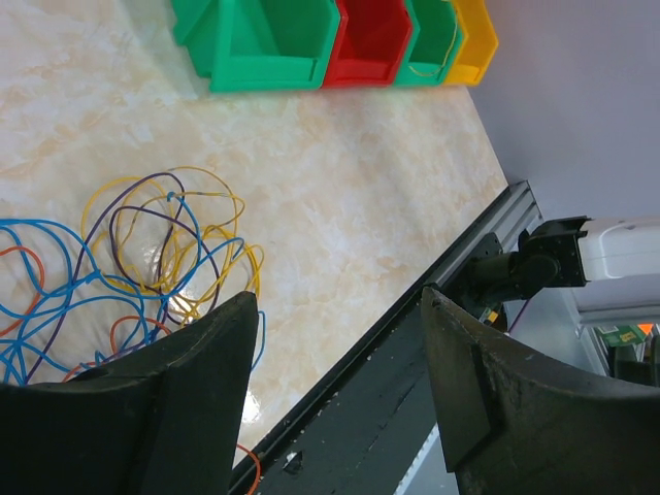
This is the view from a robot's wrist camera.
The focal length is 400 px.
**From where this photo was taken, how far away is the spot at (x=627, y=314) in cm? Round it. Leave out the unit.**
75

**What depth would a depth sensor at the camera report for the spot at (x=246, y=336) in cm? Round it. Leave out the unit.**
13

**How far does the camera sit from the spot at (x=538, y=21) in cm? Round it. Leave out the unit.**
64

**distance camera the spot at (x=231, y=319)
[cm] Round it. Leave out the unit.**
11

